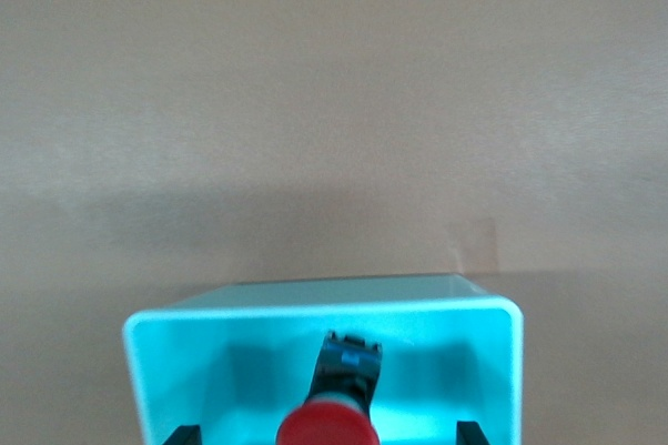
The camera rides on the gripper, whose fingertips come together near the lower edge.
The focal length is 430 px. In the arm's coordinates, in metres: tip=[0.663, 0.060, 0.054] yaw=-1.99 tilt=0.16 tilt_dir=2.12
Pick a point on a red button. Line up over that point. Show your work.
Red button: at (326, 438)
Going straight down, the gripper lands at: (331, 433)
Offset right in the image ≈ -0.001 m
Offset up in the image ≈ 0.004 m
Image right, in the arm's axes = (cos(yaw), sin(yaw)) = (cos(-1.99), sin(-1.99)) = (-0.407, -0.913)
Image up, in the arm's axes = (-sin(yaw), cos(yaw)) = (0.913, -0.407)
Move = offset right × image right + offset up × image up = -0.001 × (-0.407, -0.913) + 0.004 × (0.913, -0.407) = (0.004, -0.001) m
Goal = tip + move = (0.663, 0.060) + (0.004, -0.001) = (0.667, 0.059) m
Length of the move = √(0.004² + (-0.001)²) = 0.004 m
Already lined up (within 0.02 m)? 0.004 < 0.02, so yes
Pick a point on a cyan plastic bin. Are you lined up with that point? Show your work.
Cyan plastic bin: at (223, 361)
Going straight down, the gripper lands at: (331, 433)
Offset right in the image ≈ -0.067 m
Offset up in the image ≈ 0.002 m
Image right, in the arm's axes = (cos(yaw), sin(yaw)) = (cos(-1.99), sin(-1.99)) = (-0.407, -0.913)
Image up, in the arm's axes = (-sin(yaw), cos(yaw)) = (0.913, -0.407)
Move = offset right × image right + offset up × image up = -0.067 × (-0.407, -0.913) + 0.002 × (0.913, -0.407) = (0.029, 0.060) m
Goal = tip + move = (0.663, 0.060) + (0.029, 0.060) = (0.692, 0.120) m
Length of the move = √(0.029² + 0.060²) = 0.067 m
Lined up (within 0.02 m)? 0.067 ≥ 0.02, so no
